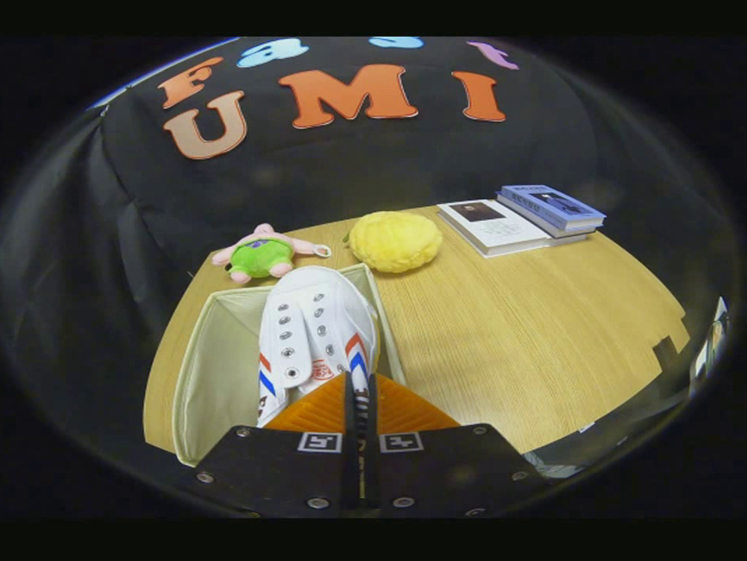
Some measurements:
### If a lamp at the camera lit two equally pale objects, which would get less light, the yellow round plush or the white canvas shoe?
The yellow round plush.

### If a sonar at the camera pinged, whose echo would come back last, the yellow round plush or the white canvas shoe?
The yellow round plush.

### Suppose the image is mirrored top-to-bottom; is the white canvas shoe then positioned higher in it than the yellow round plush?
Yes.

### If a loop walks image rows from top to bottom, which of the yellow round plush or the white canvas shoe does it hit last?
The white canvas shoe.

